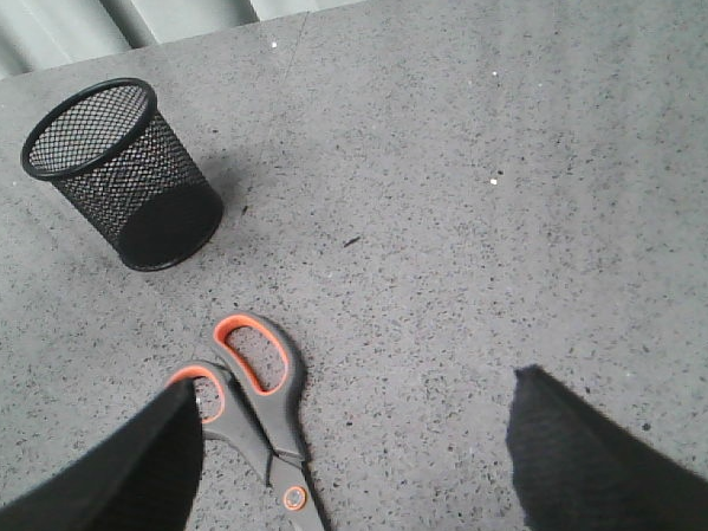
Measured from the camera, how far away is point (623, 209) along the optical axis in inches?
12.60

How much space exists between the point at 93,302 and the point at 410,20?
347 mm

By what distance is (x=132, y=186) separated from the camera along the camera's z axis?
0.362 metres

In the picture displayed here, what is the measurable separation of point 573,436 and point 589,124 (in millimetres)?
326

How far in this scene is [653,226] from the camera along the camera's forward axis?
12.13 inches

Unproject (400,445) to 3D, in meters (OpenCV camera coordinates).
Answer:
(0.022, 0.085, 0.274)

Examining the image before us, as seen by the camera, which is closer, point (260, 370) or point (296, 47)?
point (260, 370)

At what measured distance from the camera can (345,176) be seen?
40.7 cm

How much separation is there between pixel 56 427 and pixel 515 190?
1.001 feet

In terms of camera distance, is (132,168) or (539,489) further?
(132,168)

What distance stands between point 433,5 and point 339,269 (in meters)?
0.291

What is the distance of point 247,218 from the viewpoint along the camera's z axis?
409mm

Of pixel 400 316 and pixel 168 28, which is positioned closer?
pixel 400 316

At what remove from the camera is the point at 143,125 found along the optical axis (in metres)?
0.343

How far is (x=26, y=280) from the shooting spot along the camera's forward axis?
436 mm

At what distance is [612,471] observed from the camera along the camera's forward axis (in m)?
0.076

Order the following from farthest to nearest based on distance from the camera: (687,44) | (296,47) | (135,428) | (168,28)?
1. (168,28)
2. (296,47)
3. (687,44)
4. (135,428)

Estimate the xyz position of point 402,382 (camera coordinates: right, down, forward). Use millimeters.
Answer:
(25, 59, 294)

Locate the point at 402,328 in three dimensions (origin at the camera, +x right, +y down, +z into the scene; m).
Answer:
(0.026, 0.034, 0.314)

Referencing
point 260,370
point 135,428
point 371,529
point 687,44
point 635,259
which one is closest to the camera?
point 135,428

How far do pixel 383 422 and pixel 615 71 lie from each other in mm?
284

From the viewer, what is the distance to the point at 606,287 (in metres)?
0.294

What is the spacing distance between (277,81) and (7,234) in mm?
259
